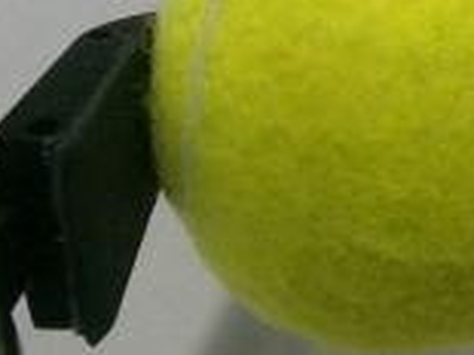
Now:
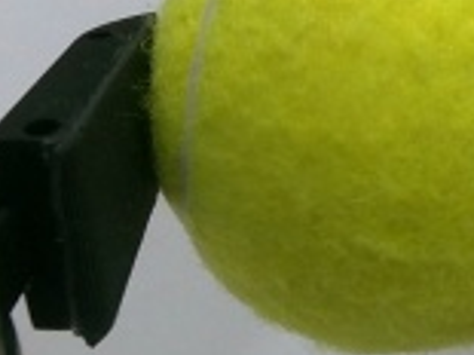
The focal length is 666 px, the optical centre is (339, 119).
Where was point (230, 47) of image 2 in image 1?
moved
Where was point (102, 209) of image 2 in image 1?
on the gripper
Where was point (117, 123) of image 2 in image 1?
on the gripper
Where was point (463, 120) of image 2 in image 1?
moved
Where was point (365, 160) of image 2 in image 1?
moved
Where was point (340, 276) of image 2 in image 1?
on the gripper
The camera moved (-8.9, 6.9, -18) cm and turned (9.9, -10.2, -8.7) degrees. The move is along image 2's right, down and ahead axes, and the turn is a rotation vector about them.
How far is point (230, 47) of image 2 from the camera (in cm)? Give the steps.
In image 1: it moved, so can't triangulate
Depth ≈ 6.2 cm
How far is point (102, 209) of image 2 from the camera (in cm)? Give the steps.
In image 1: it moves with the camera, so can't triangulate
Depth ≈ 7.8 cm
